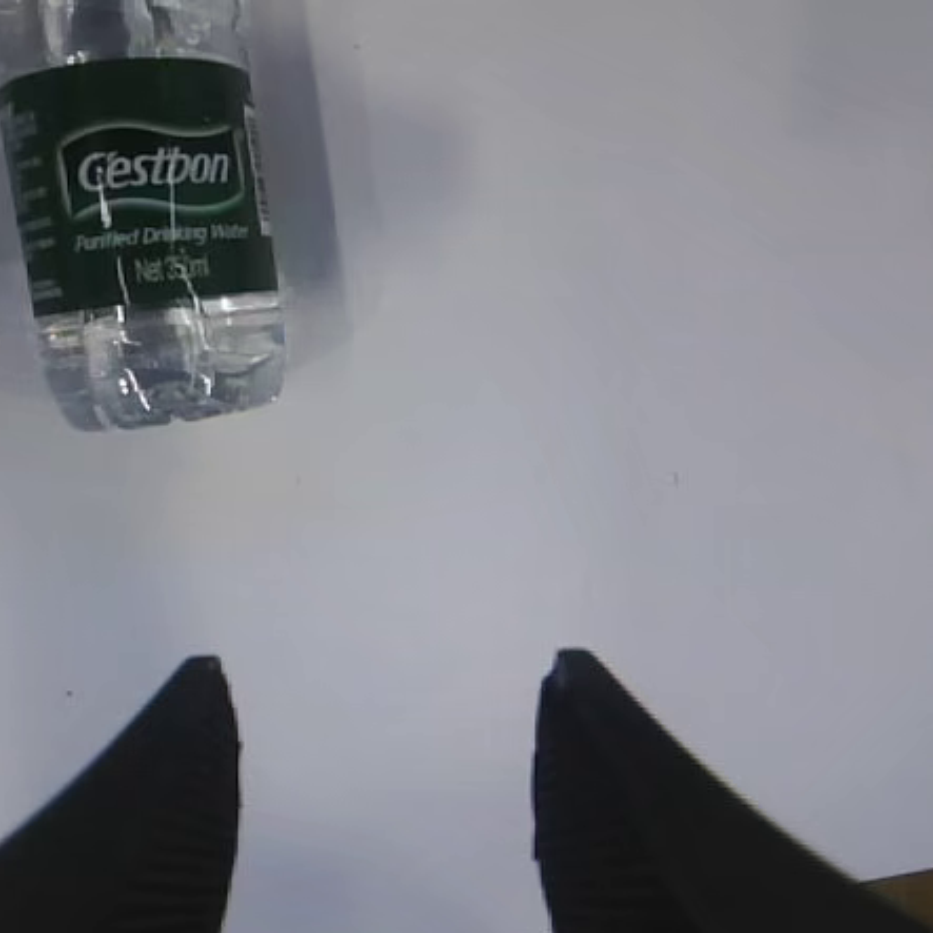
> What's the lateral misalignment of the bottle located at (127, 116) relative to the jaws? Give it in centimeters.
5.4 centimetres to the left
> Distance the end effector must still advance to draw level with the bottle? Give it in centimeters.
approximately 14.5 centimetres
